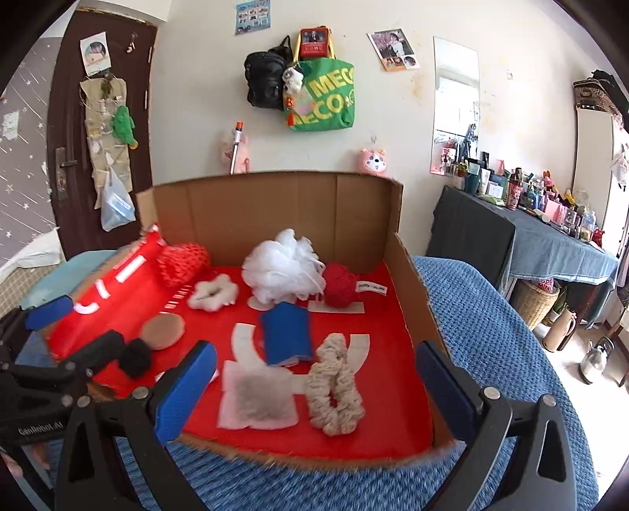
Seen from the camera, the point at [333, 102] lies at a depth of 894mm.
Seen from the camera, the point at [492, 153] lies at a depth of 1009mm.
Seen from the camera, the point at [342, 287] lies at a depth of 260mm.
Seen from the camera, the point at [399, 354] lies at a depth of 198mm.
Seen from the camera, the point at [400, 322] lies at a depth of 221mm.
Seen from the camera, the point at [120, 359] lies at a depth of 153mm.
